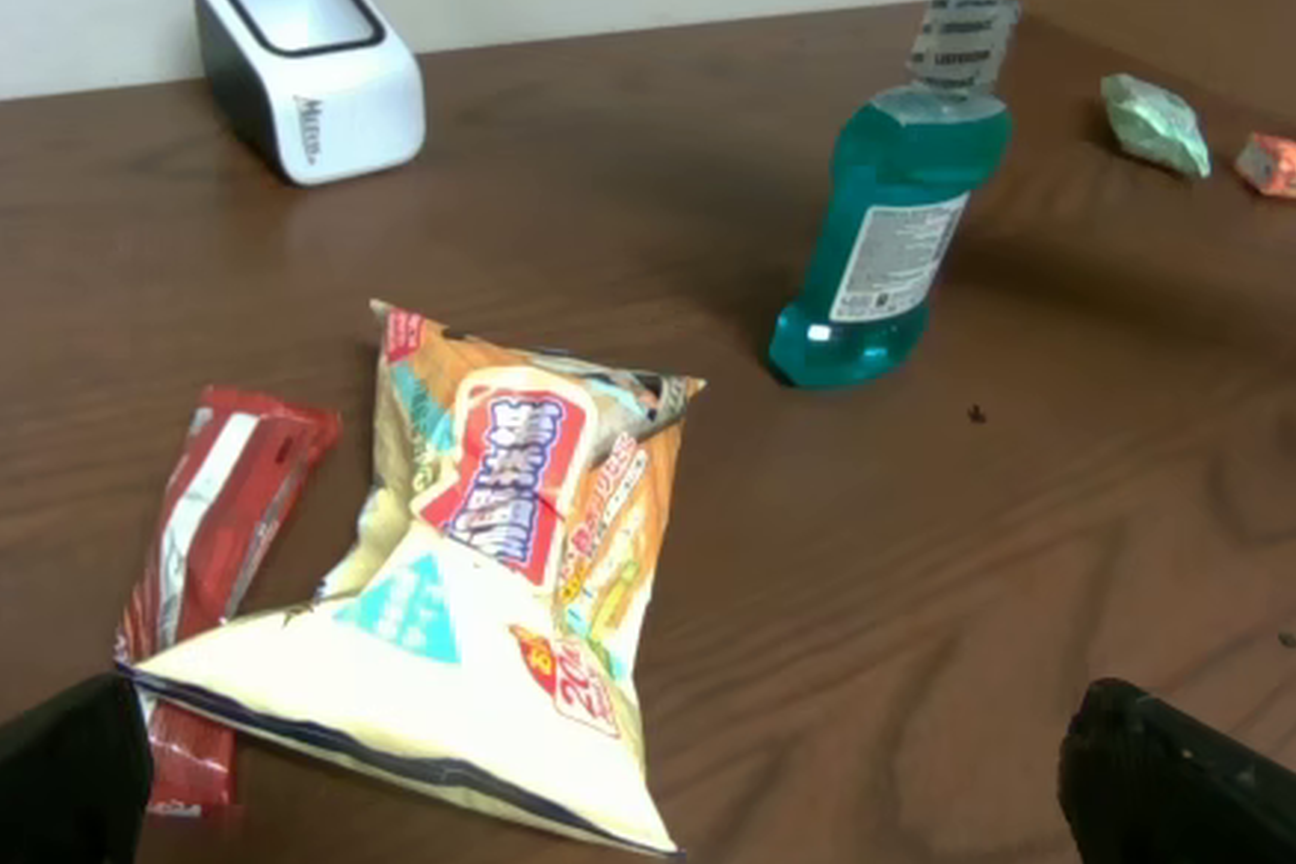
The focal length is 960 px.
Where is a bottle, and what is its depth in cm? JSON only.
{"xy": [924, 140], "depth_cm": 35.9}
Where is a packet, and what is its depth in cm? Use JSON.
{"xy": [445, 676], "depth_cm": 24.1}
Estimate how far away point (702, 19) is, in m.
0.81
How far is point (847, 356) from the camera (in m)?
0.43
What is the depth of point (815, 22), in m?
0.88
